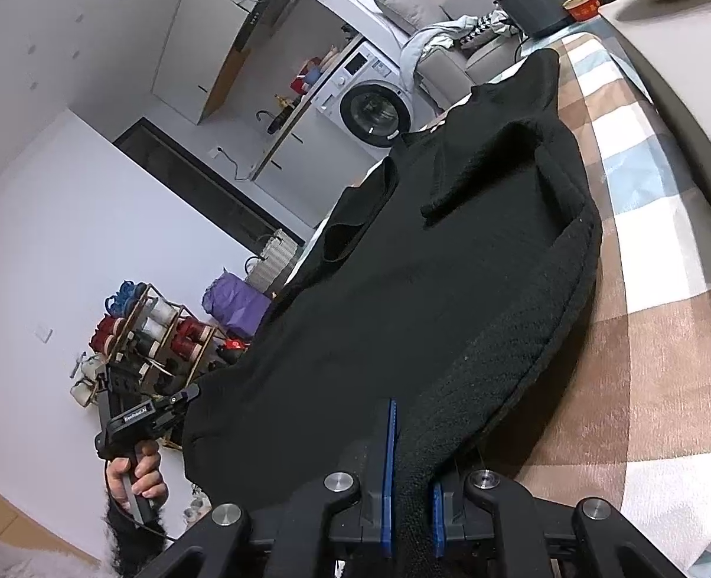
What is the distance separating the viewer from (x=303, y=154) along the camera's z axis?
3.20m

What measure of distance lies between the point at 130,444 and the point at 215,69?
3379 millimetres

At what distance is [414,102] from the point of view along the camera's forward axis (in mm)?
2249

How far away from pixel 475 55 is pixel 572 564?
89.63 inches

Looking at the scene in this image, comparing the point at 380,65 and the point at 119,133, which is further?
the point at 119,133

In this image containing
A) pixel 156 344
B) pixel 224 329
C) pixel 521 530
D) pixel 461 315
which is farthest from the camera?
pixel 224 329

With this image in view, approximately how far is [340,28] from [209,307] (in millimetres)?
2471

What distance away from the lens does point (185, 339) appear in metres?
1.91

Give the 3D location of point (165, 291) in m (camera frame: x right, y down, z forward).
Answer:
(-1.248, -0.006, 2.140)

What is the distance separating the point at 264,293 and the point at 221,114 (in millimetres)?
2560

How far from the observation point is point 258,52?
294.2cm

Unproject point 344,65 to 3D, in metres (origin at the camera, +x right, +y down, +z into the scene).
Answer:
(-0.126, -1.608, 2.242)

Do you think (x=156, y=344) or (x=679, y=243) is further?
(x=156, y=344)

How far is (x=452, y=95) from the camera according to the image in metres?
1.89

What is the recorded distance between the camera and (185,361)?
1.86 m

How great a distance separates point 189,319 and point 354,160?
192.5 cm

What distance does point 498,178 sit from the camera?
280 millimetres

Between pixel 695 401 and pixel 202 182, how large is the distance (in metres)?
3.92

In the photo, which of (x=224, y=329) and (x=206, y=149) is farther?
(x=206, y=149)

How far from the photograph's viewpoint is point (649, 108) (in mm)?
187

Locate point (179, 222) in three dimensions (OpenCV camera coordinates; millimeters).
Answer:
(-1297, -506, 2411)

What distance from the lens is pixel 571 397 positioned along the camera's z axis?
12.8 centimetres

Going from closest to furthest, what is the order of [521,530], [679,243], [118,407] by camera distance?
1. [521,530]
2. [679,243]
3. [118,407]
